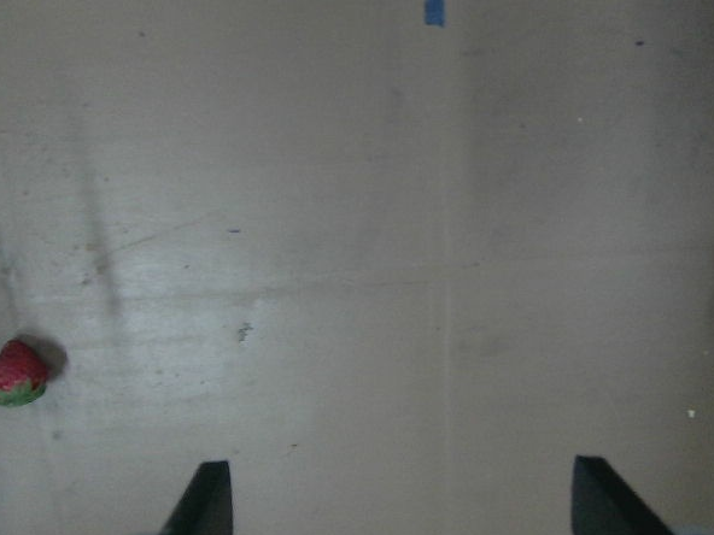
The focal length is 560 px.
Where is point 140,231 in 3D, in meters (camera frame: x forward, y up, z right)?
(0.318, 0.020, -0.123)

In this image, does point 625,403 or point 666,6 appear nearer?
point 666,6

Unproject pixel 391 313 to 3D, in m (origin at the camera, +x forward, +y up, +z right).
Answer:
(0.333, -0.028, 0.021)

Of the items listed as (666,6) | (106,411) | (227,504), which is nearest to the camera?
(227,504)

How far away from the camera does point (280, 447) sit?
0.357 metres

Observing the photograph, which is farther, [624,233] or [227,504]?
[624,233]

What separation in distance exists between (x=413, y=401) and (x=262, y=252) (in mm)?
132

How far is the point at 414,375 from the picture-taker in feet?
1.131

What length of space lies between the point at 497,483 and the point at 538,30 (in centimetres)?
27.7

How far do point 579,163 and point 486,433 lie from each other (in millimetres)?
176

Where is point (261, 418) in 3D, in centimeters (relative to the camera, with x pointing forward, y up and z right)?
(35.2, -9.5, -6.0)

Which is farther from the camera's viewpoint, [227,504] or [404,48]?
[404,48]

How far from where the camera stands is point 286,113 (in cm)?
30.2

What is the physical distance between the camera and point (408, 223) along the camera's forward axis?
1.045ft

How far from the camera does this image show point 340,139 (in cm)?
30.5

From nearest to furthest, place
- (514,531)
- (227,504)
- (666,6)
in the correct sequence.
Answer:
(227,504)
(666,6)
(514,531)

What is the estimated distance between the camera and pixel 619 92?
0.985 ft

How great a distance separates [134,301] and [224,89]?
13.4 cm

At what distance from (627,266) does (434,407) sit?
14.4 centimetres

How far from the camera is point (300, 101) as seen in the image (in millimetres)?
300

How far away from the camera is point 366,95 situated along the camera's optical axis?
0.300 metres

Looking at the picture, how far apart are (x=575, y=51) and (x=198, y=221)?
0.740ft

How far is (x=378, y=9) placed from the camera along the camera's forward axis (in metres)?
0.288
